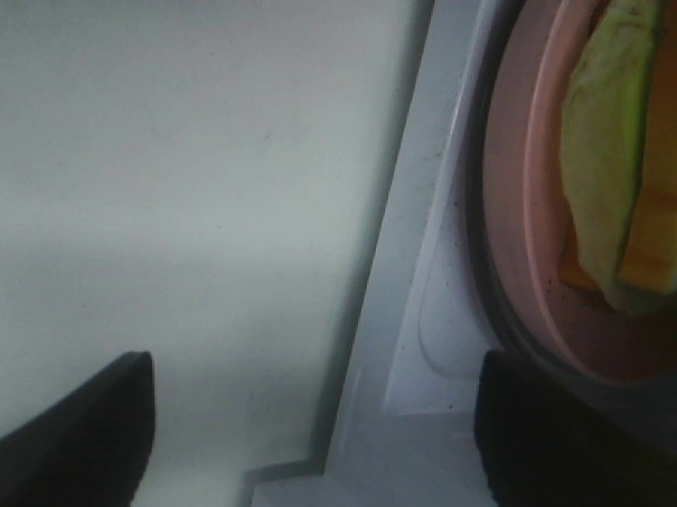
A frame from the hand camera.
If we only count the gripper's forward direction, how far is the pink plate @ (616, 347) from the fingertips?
12.1cm
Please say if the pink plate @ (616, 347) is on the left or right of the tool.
right
